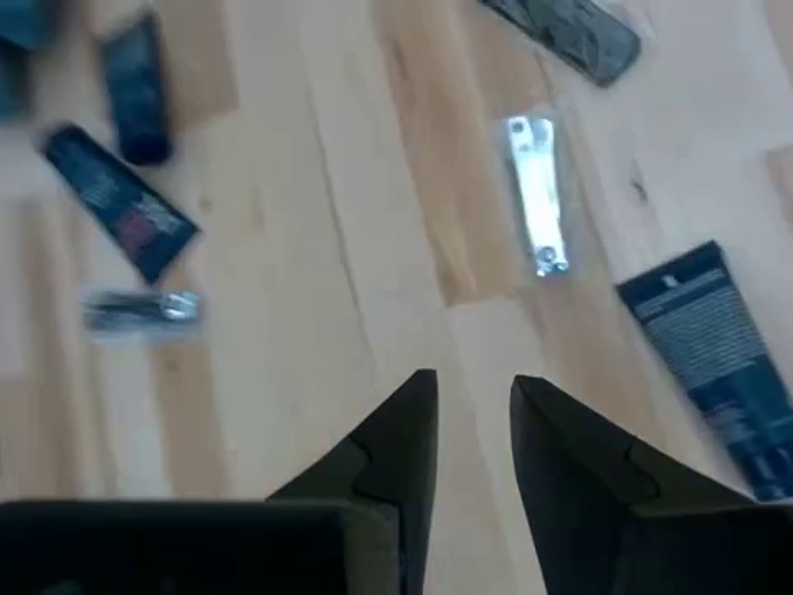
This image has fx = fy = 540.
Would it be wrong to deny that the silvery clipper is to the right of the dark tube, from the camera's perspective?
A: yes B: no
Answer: B
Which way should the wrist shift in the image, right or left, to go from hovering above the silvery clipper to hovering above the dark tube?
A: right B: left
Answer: A
